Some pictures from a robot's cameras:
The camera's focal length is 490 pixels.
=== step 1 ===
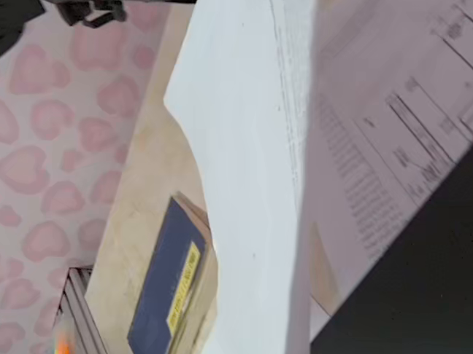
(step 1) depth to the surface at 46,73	72 centimetres.
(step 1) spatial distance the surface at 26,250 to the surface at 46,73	27 centimetres.
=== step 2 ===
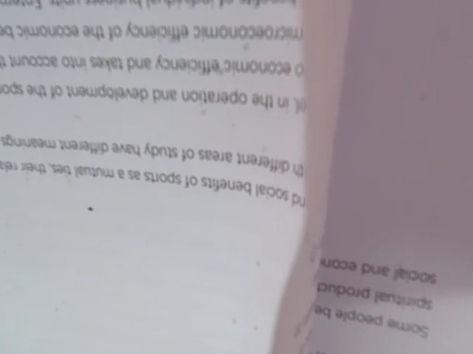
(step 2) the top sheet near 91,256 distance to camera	13 centimetres.
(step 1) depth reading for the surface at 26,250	79 centimetres.
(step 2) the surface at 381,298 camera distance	11 centimetres.
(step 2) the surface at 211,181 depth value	11 centimetres.
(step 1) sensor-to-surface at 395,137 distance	33 centimetres.
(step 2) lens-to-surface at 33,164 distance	13 centimetres.
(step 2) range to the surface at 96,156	12 centimetres.
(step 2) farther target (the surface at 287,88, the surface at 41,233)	The surface at 41,233.
